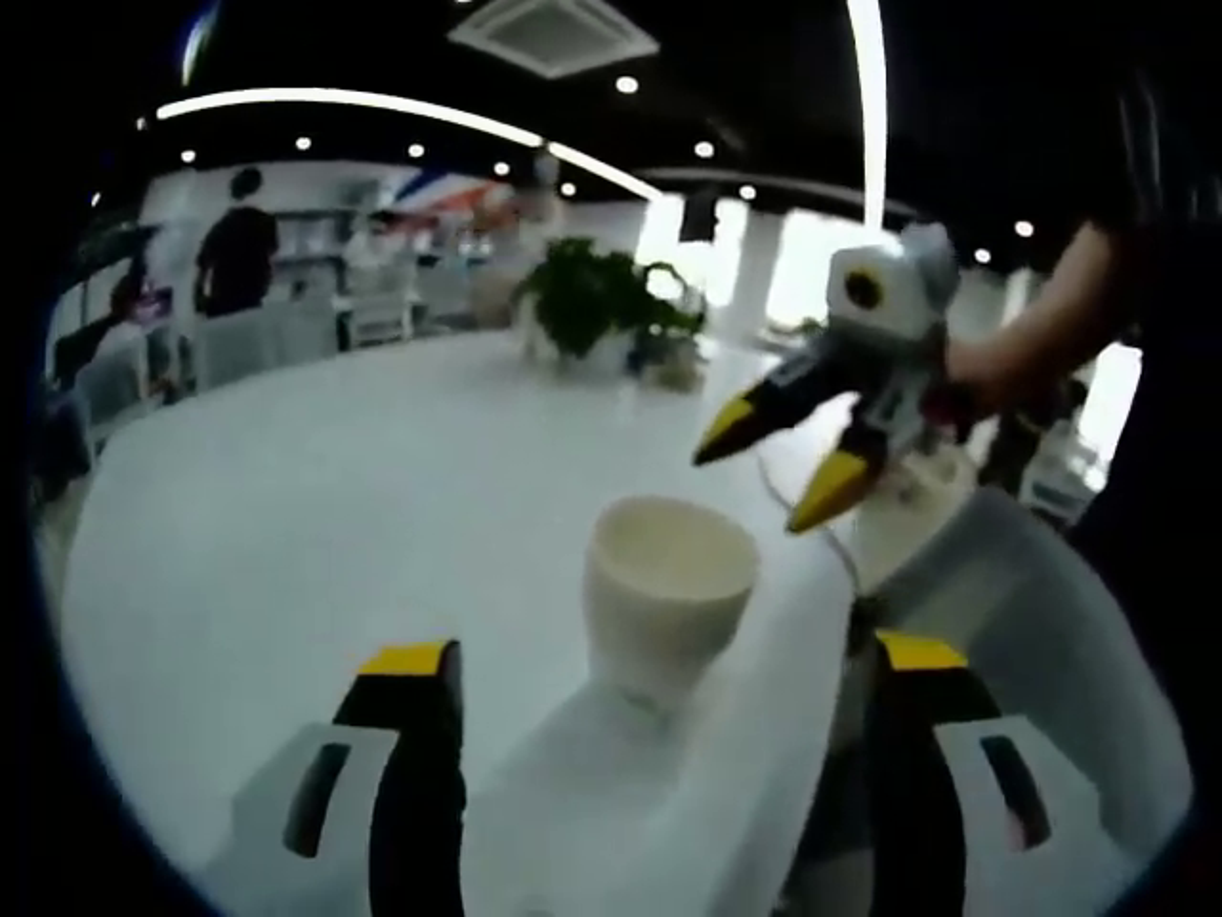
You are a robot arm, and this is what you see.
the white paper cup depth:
0.16 meters
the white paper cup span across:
0.07 meters
